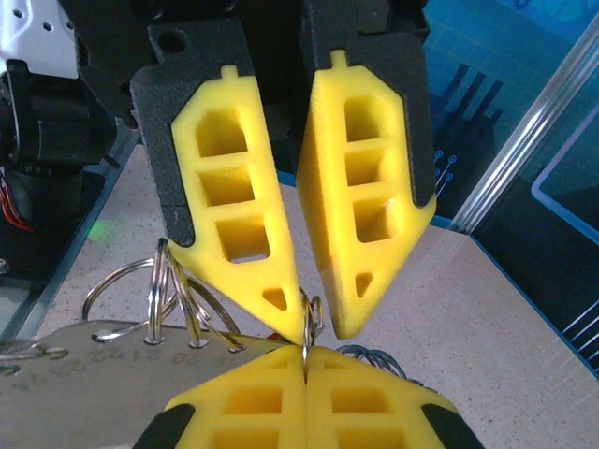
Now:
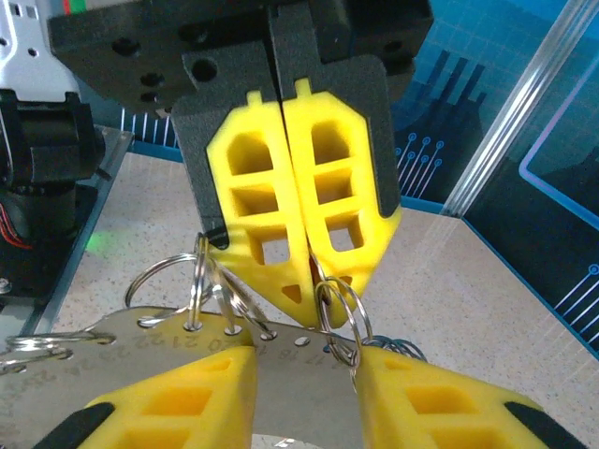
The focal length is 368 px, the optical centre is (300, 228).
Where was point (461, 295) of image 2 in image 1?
[468, 311]
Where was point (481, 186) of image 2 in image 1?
[491, 204]
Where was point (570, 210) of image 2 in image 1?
[583, 232]
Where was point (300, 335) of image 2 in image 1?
moved
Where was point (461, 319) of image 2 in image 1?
[468, 336]
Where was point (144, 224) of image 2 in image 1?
[149, 216]
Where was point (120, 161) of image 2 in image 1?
[130, 152]
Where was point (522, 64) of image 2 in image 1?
[540, 83]
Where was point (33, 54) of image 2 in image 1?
[47, 29]
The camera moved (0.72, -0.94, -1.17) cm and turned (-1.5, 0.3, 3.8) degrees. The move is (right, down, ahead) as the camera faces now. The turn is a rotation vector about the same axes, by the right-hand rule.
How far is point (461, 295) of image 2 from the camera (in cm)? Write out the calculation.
Same point in image 1: (468, 311)
Lens distortion: small
Corrected for the turn = (468, 311) rotated by (1.5, -0.3, -3.8) degrees = (470, 290)
Shift in x = 470 - 461 = 9 px, too small to triangulate
Depth by eye: about 56.7 cm
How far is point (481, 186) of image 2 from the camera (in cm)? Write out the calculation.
Same point in image 1: (491, 204)
Lens distortion: small
Corrected for the turn = (491, 204) rotated by (1.5, -0.3, -3.8) degrees = (487, 182)
Shift in x = 487 - 481 = 6 px, too small to triangulate
Depth by eye: about 84.7 cm
